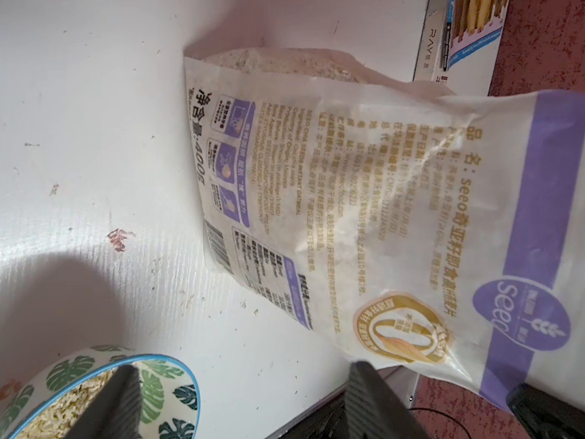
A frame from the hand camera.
- camera image wise should i go up or down to be aiming at the breakfast bowl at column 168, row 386
A. up
B. down
- B
- how far do I still have to push forward to be even with the purple-and-white label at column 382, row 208
A. 14.4 centimeters
B. 28.5 centimeters
C. 7.3 centimeters
- C
- How far do the fingertips need to slide left or right to match up with the purple-and-white label?
A. 5.8 centimeters left
B. 5.8 centimeters right
- B
